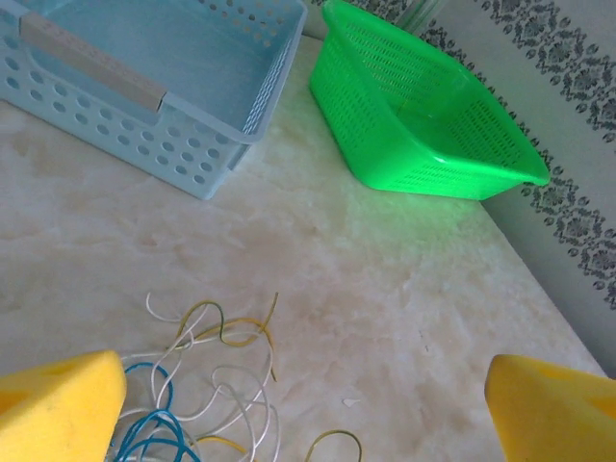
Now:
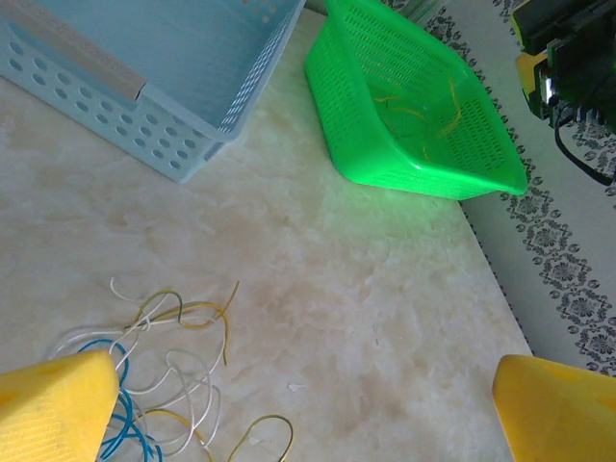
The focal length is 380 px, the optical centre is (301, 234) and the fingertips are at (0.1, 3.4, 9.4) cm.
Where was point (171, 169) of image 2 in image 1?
[195, 185]
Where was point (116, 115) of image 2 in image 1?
[138, 134]
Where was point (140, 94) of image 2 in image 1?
[161, 104]
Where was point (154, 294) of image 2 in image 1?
[193, 307]
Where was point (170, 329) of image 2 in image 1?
[213, 348]
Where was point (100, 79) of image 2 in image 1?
[121, 93]
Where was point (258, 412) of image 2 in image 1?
[316, 431]
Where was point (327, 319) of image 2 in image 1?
[372, 327]
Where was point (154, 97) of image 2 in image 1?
[176, 105]
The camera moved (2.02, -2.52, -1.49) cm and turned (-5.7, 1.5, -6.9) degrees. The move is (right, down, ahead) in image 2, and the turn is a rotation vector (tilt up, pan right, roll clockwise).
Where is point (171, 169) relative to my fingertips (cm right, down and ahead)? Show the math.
Match in image 1: (195, 185)
Lens distortion: small
Corrected for the turn = (195, 185) rotated by (5.7, -1.5, 6.9) degrees = (191, 132)
Shift in y = 132 - 169 = -37 px
Pixels from centre = 132 - 234 = -102 px
Depth = (focal length × move down - pixels from centre × move ahead) / shift = (380 × (-2.52) - (-102) × (-1.49)) / (-37) = (-957.6 - 151.98) / (-37) = -1109.58 / (-37) = 30.0 cm
Right of the camera = (x - centre x) × depth / focal length = (171 - 301) × 30.0 / 380 = -10.3 cm
Down from the camera = (y - centre y) × depth / focal length = (169 - 234) × 30.0 / 380 = -5.1 cm
From the fingertips = (right, down, depth) - fingertips = (-10.3, -5.1, 30.0) - (0.1, 3.4, 9.4) = (-10.4, -8.5, 20.6) cm
If I closed now, would that point be between the fingertips? no
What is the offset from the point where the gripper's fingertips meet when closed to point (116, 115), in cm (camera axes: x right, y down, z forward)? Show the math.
Match in image 1: (138, 134)
Lens distortion: small
Corrected for the turn = (138, 134) rotated by (5.7, -1.5, 6.9) degrees = (136, 70)
Shift in y = 70 - 115 = -45 px
Pixels from centre = 70 - 234 = -164 px
Depth = (focal length × move down - pixels from centre × move ahead) / shift = (380 × (-2.52) - (-164) × (-1.49)) / (-45) = (-957.6 - 244.36) / (-45) = -1201.96 / (-45) = 26.7 cm
Right of the camera = (x - centre x) × depth / focal length = (116 - 301) × 26.7 / 380 = -13.0 cm
Down from the camera = (y - centre y) × depth / focal length = (115 - 234) × 26.7 / 380 = -8.4 cm
From the fingertips = (right, down, depth) - fingertips = (-13.0, -8.4, 26.7) - (0.1, 3.4, 9.4) = (-13.1, -11.8, 17.3) cm
If I closed now, would that point be between the fingertips? no
